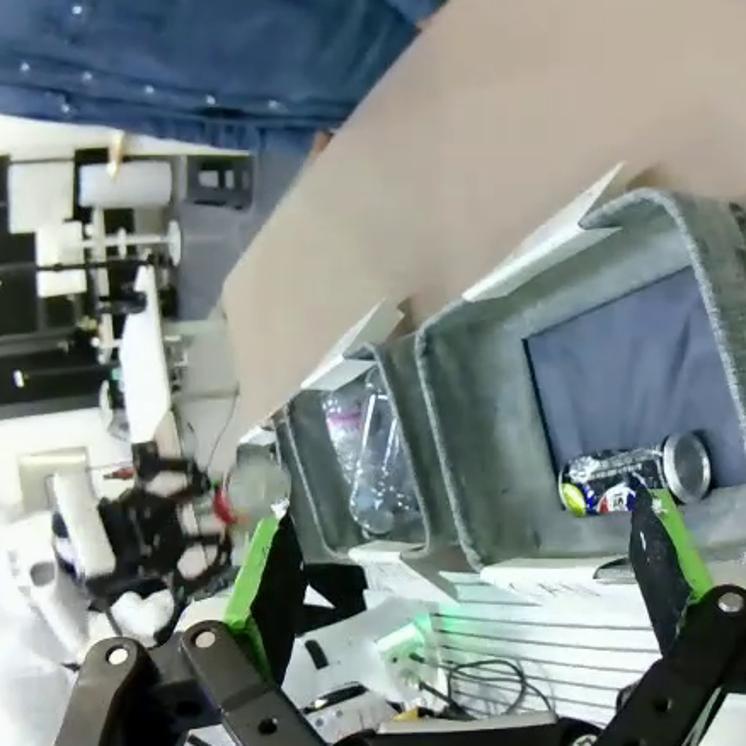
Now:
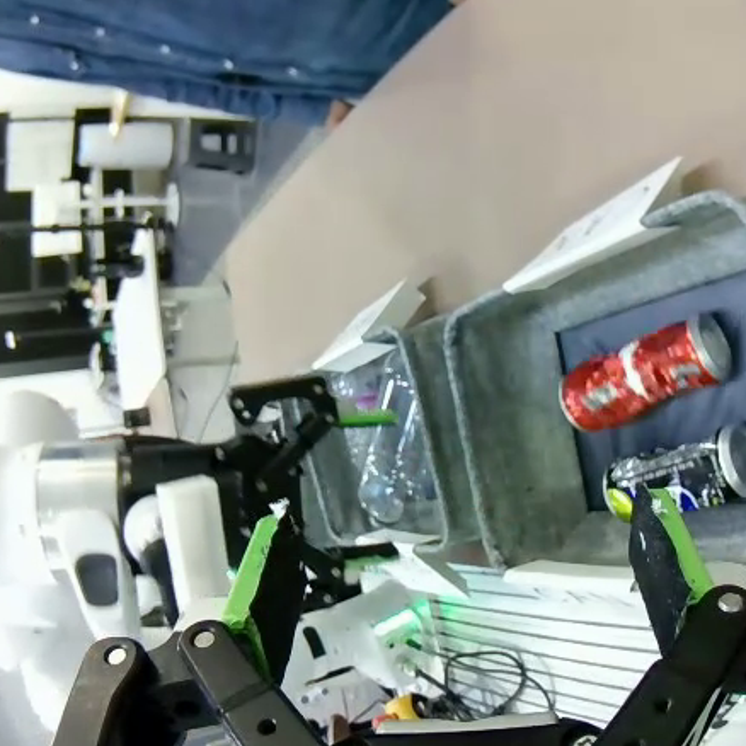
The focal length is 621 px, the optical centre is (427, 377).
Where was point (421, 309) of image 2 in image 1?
[400, 325]
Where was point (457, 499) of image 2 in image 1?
[437, 505]
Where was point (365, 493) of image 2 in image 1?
[356, 506]
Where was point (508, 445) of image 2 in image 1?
[483, 451]
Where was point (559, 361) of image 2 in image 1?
[527, 367]
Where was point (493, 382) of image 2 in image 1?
[465, 391]
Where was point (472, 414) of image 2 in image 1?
[446, 422]
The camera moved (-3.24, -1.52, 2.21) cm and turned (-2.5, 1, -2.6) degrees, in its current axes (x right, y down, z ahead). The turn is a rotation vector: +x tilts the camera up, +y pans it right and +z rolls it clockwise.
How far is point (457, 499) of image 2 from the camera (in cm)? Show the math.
Same point in image 1: (437, 505)
Lens distortion: small
Corrected for the turn = (437, 505) rotated by (2.5, -1, 2.6) degrees = (421, 477)
Parallax in x = 421 − 457 = -36 px
Pixels from centre = 421 − 427 = -6 px
Depth = (focal length × move right − pixels from centre × move ahead) ÷ parallax = (621 × (-3.24) − (-6) × 2.21) ÷ (-36) = (-2012.04 − (-13.26)) ÷ (-36) = -1998.78 ÷ (-36) = 55.5 cm
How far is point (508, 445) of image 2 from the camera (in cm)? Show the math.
Same point in image 1: (483, 451)
Lens distortion: small
Corrected for the turn = (483, 451) rotated by (2.5, -1, 2.6) degrees = (469, 426)
Parallax in x = 469 − 508 = -39 px
Pixels from centre = 469 − 427 = 42 px
Depth = (focal length × move right − pixels from centre × move ahead) ÷ parallax = (621 × (-3.24) − 42 × 2.21) ÷ (-39) = (-2012.04 − 92.82) ÷ (-39) = -2104.86 ÷ (-39) = 54.0 cm
